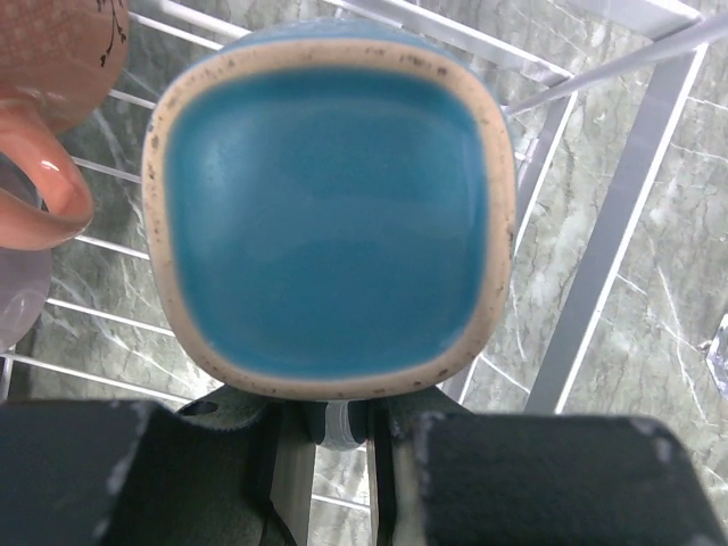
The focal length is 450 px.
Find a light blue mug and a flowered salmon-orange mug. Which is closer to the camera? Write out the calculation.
Light blue mug: at (330, 179), depth ~ 6.6 cm
Flowered salmon-orange mug: at (61, 46), depth ~ 11.7 cm
Comparison: 6.6 < 11.7
Closer to the camera: light blue mug
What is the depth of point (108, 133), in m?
0.195
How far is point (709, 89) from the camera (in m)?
0.211
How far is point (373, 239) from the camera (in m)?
0.068
